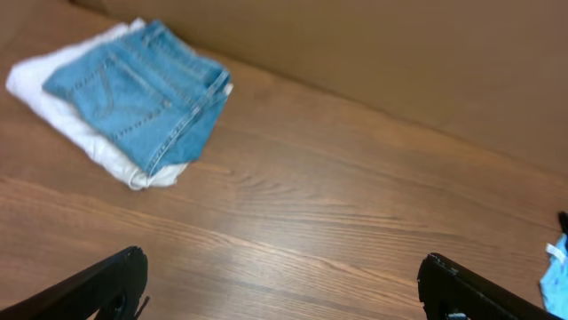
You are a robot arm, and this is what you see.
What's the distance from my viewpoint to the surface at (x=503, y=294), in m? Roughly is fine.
0.06 m
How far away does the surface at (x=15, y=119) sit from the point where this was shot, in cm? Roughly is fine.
50 cm
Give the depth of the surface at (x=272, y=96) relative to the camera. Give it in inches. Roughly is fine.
26 in
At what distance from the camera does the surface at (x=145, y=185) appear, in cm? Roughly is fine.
49 cm
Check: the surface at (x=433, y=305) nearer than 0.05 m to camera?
No
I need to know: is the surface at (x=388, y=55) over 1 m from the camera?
No
